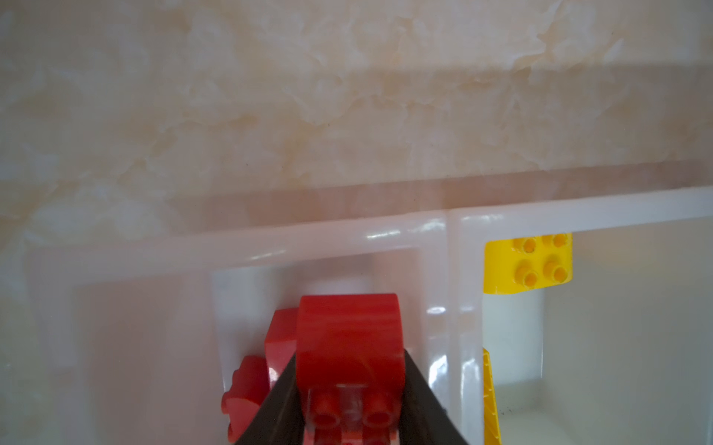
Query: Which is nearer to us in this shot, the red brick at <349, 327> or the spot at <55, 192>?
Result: The red brick at <349, 327> is nearer.
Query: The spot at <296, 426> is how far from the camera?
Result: Depth: 7.6 cm.
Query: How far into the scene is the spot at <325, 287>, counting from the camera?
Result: About 15.6 cm from the camera.
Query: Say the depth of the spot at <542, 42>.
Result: Around 15.8 cm.
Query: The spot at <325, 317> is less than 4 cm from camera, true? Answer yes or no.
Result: no
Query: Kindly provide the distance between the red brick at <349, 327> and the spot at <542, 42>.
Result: It's about 20.0 cm.
